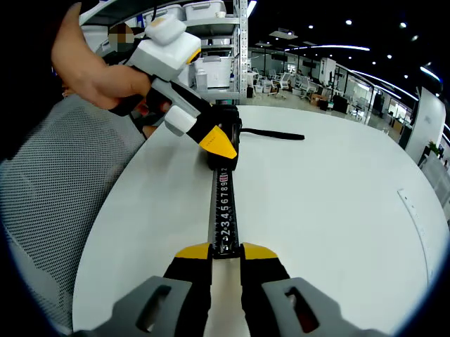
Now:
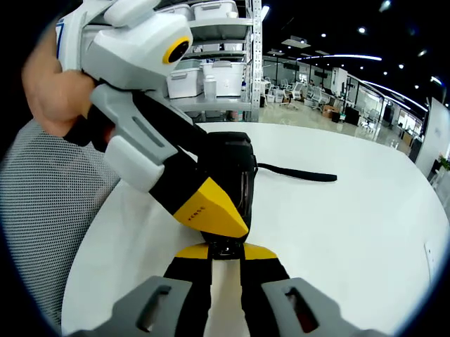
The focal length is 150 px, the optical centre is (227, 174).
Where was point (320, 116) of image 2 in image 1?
[309, 104]
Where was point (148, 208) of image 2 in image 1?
[170, 156]
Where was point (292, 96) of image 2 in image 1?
[280, 86]
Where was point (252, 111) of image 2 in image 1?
[240, 100]
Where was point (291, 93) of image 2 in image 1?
[279, 83]
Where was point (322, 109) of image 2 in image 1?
[310, 98]
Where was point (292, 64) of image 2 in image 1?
[280, 54]
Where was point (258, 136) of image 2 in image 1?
[243, 115]
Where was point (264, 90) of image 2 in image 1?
[252, 81]
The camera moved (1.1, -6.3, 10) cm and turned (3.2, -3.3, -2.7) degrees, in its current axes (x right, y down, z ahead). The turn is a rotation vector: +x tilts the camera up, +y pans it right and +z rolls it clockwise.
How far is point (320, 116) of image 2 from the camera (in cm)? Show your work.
In image 1: (309, 104)
Lens distortion: too large to triangulate
Depth by eye ≈ 341.7 cm
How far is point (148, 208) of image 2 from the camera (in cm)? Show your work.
In image 1: (170, 156)
Lens distortion: too large to triangulate
Depth by eye ≈ 16.1 cm
